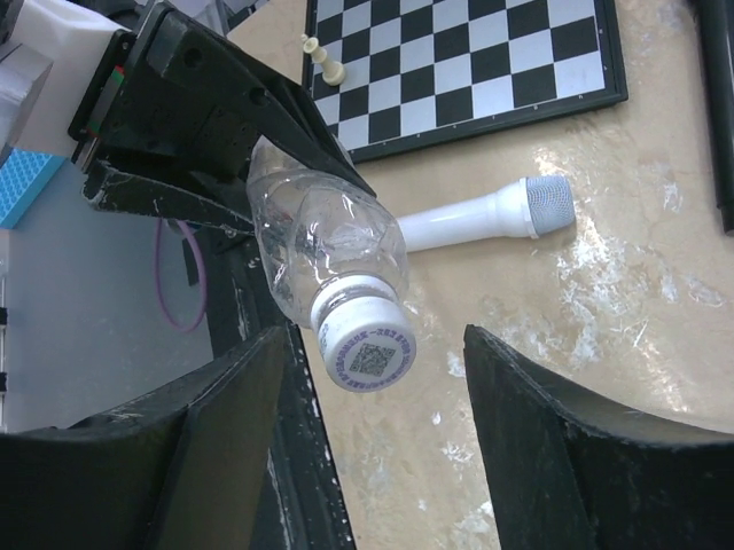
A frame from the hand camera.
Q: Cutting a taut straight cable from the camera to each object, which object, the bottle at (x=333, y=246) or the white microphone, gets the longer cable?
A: The white microphone.
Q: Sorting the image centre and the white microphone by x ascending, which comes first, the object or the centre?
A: The centre.
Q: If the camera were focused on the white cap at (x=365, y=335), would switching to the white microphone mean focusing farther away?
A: Yes.
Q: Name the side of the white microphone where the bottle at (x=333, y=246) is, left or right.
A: Left.
